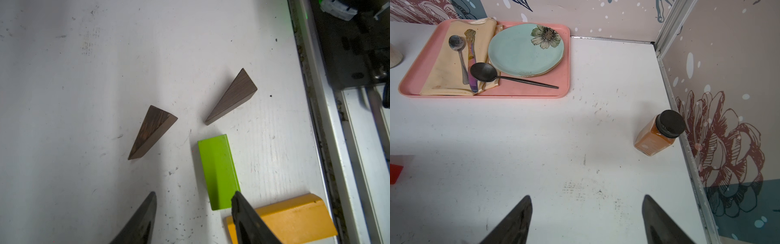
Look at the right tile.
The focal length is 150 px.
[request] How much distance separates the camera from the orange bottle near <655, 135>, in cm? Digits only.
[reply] 24.7
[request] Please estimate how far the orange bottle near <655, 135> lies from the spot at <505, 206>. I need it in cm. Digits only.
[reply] 28.4
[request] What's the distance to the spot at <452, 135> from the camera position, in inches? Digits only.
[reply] 12.1
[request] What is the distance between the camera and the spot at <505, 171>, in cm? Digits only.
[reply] 28.3
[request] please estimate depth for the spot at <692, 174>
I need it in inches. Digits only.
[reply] 13.6
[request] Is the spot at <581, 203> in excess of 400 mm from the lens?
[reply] no
